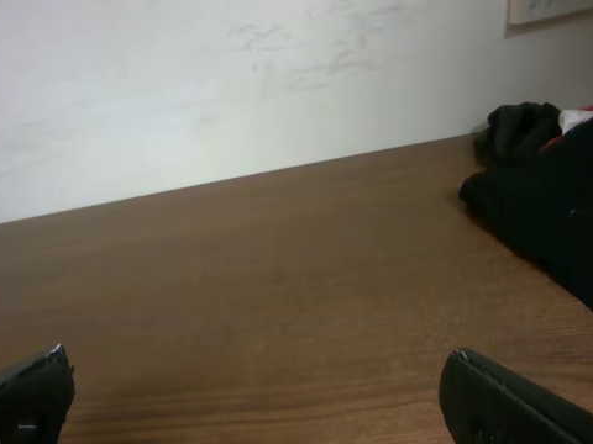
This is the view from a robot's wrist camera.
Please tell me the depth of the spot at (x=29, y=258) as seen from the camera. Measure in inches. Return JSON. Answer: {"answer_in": 20.1}
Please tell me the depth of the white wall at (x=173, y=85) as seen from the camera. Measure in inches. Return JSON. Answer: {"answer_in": 21.7}
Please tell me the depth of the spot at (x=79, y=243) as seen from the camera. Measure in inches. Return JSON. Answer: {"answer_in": 20.6}
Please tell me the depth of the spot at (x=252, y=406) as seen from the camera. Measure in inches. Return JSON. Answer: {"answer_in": 11.0}
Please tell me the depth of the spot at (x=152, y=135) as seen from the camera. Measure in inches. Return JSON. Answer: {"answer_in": 22.9}
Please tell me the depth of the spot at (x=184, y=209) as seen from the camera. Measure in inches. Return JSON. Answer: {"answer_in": 22.1}
